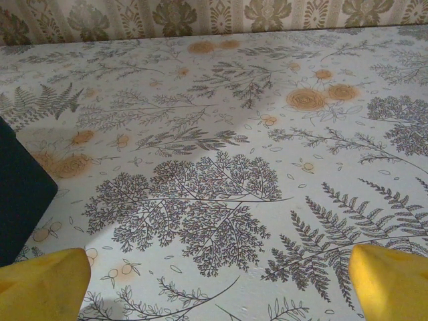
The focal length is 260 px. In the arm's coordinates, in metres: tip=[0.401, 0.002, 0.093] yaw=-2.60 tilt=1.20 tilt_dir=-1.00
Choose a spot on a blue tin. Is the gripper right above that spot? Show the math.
Blue tin: at (14, 194)
Spot straight below the gripper: (229, 315)
Offset right in the picture ≈ -0.144 m
Offset up in the picture ≈ 0.070 m
Picture right, in the arm's axes = (cos(yaw), sin(yaw)) = (cos(-2.60), sin(-2.60)) = (-0.857, -0.516)
Picture up, in the arm's axes = (-sin(yaw), cos(yaw)) = (0.516, -0.857)
Move = offset right · picture right + offset up · picture up = -0.144 · (-0.857, -0.516) + 0.070 · (0.516, -0.857) = (0.160, 0.014) m
Goal = tip + move = (0.401, 0.002) + (0.160, 0.014) = (0.561, 0.016) m
Length of the move = √(0.160² + 0.014²) = 0.161 m
Lined up (within 0.02 m)? 0.161 ≥ 0.02, so no
